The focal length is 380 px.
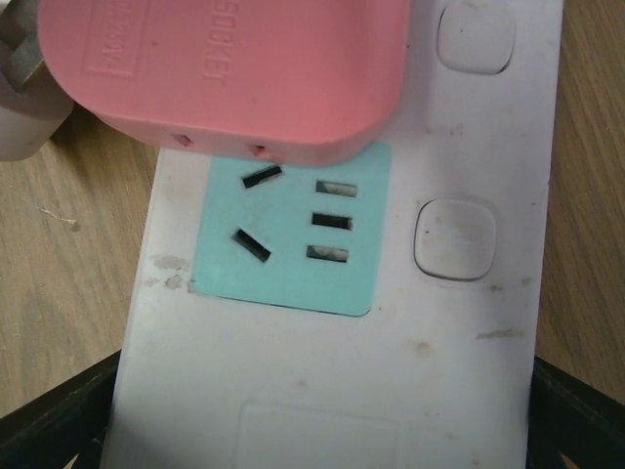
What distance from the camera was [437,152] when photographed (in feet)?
0.238

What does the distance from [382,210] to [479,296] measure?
0.024 metres

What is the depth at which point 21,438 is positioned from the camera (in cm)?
5.3

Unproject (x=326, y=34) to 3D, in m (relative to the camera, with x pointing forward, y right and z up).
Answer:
(0.057, 0.002, 0.030)

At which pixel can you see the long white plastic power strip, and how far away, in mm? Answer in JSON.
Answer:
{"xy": [469, 322], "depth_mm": 68}

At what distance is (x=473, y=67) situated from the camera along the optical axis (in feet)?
0.246

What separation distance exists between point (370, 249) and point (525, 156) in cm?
3.6

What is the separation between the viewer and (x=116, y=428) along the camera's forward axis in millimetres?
66

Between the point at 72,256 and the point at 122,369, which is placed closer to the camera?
the point at 122,369

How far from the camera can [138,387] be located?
70 mm

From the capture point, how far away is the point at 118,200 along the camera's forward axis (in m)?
0.102

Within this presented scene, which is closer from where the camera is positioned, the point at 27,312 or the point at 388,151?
the point at 388,151

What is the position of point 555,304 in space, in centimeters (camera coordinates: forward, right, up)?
(10.2, 6.5, -1.8)

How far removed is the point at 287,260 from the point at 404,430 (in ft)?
0.119

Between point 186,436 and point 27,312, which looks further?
point 27,312

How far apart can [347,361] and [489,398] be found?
26 mm

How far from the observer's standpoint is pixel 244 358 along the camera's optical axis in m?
0.069

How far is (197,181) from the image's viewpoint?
7.1 centimetres
